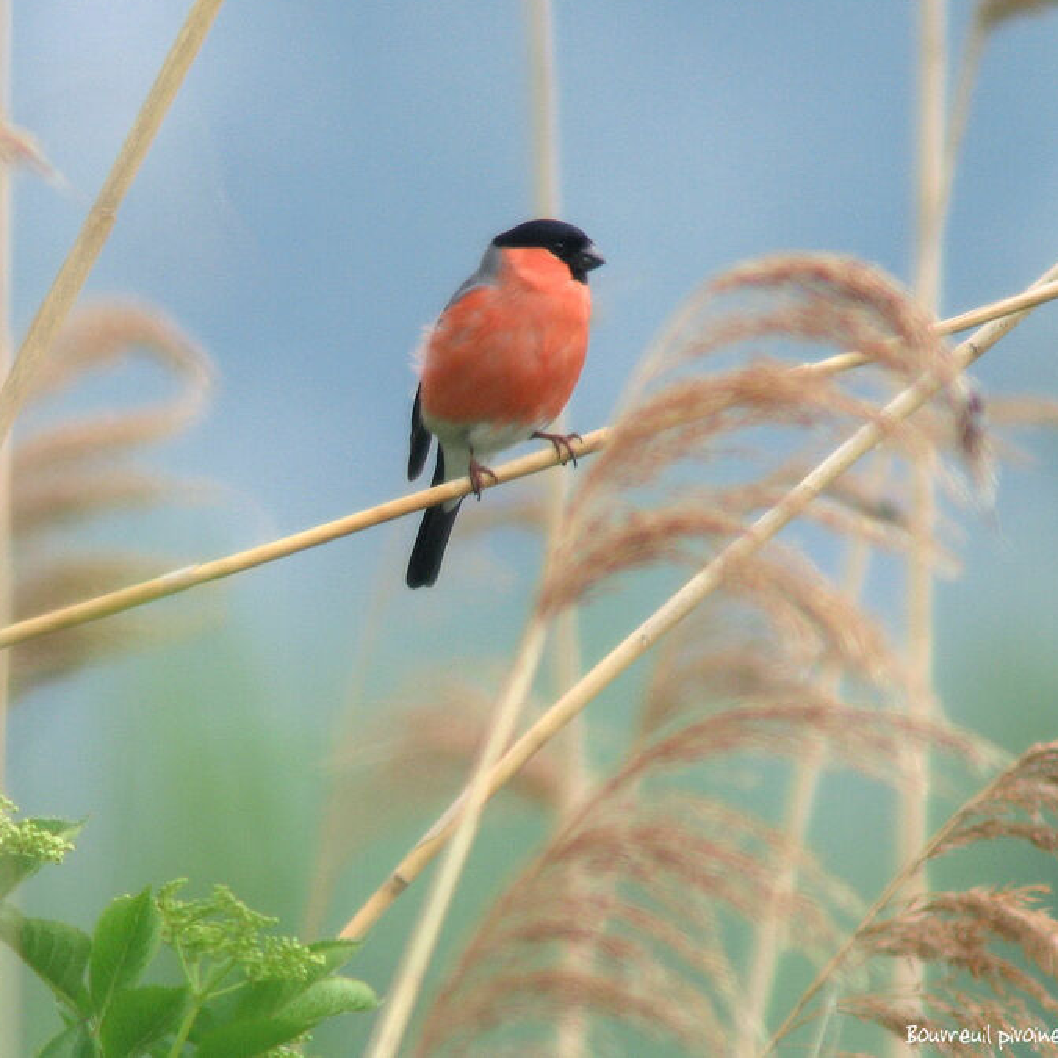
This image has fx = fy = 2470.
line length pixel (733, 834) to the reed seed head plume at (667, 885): 1.2in
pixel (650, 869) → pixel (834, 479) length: 6.8in
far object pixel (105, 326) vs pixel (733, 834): Pixel (105, 326)
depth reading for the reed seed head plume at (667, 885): 35.7in
